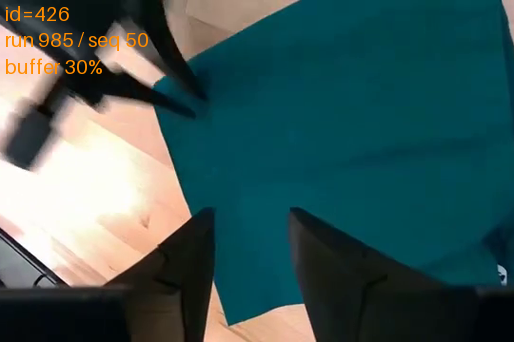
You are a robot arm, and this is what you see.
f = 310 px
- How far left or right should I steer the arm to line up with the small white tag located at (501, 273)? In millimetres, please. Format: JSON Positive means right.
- {"right_mm": 170}
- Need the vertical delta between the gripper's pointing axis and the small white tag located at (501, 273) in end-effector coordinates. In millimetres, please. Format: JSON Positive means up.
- {"up_mm": -79}
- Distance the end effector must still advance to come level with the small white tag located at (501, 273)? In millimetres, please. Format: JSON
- {"estimate_mm": 69}
